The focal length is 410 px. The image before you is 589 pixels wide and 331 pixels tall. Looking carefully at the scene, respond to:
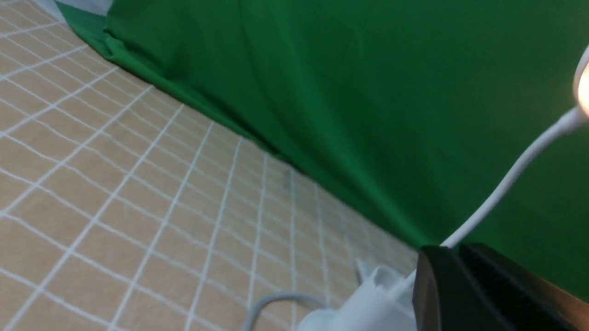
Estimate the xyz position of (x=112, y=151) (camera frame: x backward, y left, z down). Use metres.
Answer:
(-0.490, 0.216, -0.023)

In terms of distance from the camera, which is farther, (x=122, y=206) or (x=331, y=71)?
(x=331, y=71)

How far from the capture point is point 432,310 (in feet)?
0.327

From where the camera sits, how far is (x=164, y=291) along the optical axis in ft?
1.176

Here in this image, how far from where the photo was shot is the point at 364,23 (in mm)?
607

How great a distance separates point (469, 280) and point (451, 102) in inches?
22.17

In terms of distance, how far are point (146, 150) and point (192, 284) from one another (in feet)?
0.736

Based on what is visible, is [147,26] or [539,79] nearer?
[539,79]

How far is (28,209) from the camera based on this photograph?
340 mm

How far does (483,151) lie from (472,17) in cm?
19.4

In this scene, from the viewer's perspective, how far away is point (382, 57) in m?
0.615

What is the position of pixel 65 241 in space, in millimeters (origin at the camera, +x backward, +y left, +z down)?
(-336, 186, 57)

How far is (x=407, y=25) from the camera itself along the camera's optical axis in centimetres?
58.9

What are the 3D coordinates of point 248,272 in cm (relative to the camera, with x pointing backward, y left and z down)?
(-45.6, 5.2, 11.2)

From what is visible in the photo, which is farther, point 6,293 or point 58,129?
point 58,129

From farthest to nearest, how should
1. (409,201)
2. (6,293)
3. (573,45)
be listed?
1. (409,201)
2. (573,45)
3. (6,293)

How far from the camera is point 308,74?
0.661 metres

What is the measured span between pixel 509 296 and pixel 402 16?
0.561 m

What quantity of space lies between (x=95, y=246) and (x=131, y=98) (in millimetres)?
352

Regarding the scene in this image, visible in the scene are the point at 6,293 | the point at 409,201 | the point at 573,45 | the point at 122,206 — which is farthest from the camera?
the point at 409,201

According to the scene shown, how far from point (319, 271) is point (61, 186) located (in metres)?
0.318

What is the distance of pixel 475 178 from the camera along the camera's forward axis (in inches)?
25.28

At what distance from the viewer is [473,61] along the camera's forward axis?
584 millimetres
